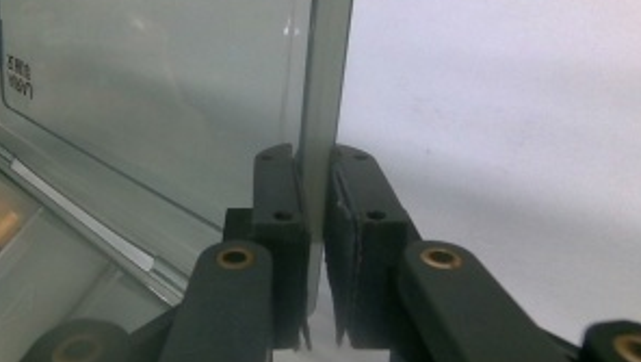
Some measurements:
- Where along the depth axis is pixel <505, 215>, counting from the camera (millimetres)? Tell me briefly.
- Looks like 152 mm.
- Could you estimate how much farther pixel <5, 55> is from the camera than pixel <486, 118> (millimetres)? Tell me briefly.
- Something like 28 mm.
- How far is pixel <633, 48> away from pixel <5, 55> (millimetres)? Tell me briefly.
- About 256 mm apart.
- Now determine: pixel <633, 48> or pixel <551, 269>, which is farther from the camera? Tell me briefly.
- Looks like pixel <633, 48>.
